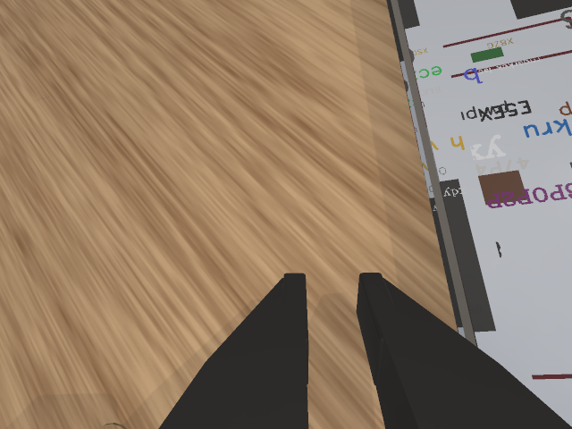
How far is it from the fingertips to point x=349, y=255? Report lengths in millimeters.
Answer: 19 mm
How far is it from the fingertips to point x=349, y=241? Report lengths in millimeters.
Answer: 23 mm
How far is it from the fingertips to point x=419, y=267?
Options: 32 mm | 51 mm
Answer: 32 mm
